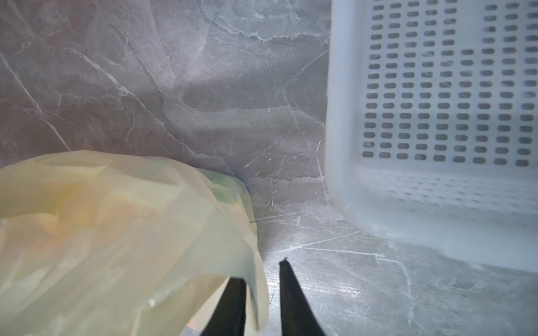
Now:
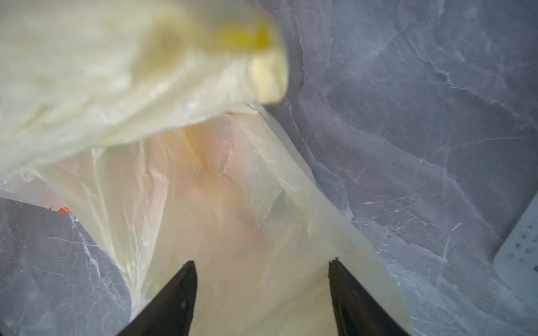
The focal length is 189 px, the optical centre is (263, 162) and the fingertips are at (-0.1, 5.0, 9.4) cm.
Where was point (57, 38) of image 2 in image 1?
out of view
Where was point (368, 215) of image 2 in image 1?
[252, 175]
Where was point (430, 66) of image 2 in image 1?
[242, 35]
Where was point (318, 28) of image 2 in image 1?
[156, 54]
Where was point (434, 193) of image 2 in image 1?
[290, 129]
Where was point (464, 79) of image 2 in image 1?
[269, 30]
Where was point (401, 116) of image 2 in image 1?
[239, 84]
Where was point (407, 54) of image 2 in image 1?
[223, 36]
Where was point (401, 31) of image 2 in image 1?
[211, 22]
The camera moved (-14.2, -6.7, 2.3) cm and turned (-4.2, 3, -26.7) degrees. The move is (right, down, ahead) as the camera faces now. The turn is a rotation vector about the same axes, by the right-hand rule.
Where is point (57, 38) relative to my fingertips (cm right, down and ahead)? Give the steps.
In image 1: out of view, so can't triangulate
Depth by eye ~ 7.8 cm
Right of the camera ~ -8.5 cm
Down from the camera ~ -4.8 cm
Offset = (right, down, depth) - fingertips = (-8.5, -4.8, 7.8) - (-0.1, 5.0, 9.4) = (-8.4, -9.8, -1.6) cm
Would the fingertips close on that exact spot? no
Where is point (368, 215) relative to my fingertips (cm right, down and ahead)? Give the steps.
In image 1: (252, 175)
Lens distortion: small
Corrected for the turn = (252, 175) rotated by (4.2, -3, 26.7) degrees = (241, 153)
Disparity in x = 241 - 368 = -127 px
Pixels from centre = 241 - 263 = -22 px
Depth = (focal length * move right - pixels from centre * move ahead) / disparity = (189 * (-14.2) - (-22) * 2.3) / (-127) = (-2683.8 - (-50.6)) / (-127) = -2633.2 / (-127) = 20.7 cm
Right of the camera ~ 11.5 cm
Down from the camera ~ 5.4 cm
Offset = (right, down, depth) - fingertips = (11.5, 5.4, 20.7) - (-0.1, 5.0, 9.4) = (11.6, 0.4, 11.3) cm
Would the fingertips close on that exact spot? no
